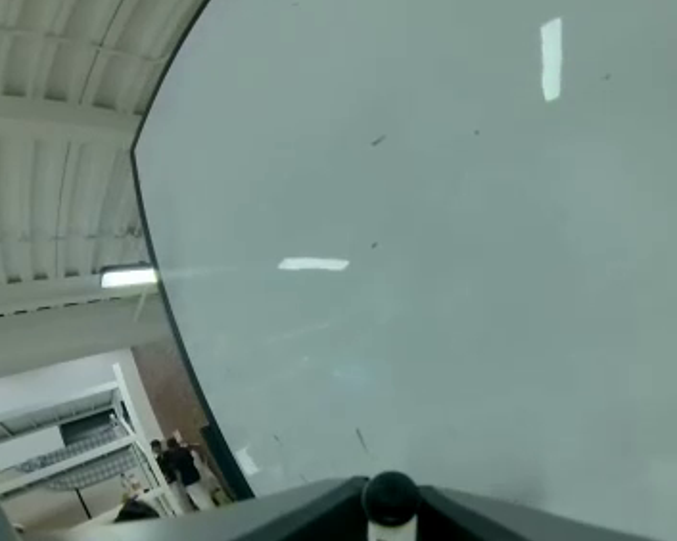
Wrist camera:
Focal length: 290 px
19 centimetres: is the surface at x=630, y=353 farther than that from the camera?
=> no
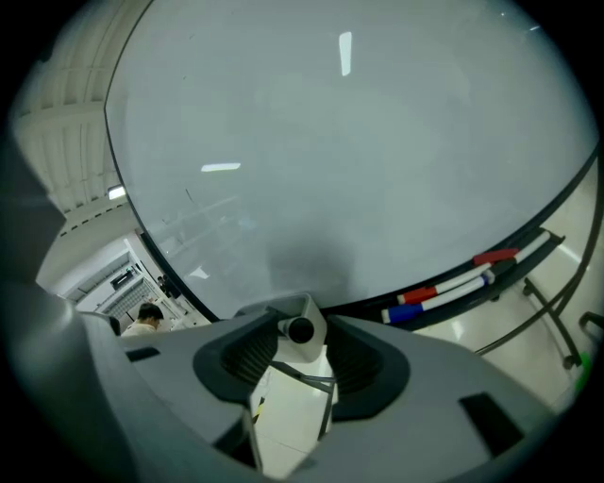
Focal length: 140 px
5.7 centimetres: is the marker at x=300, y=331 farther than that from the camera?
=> yes
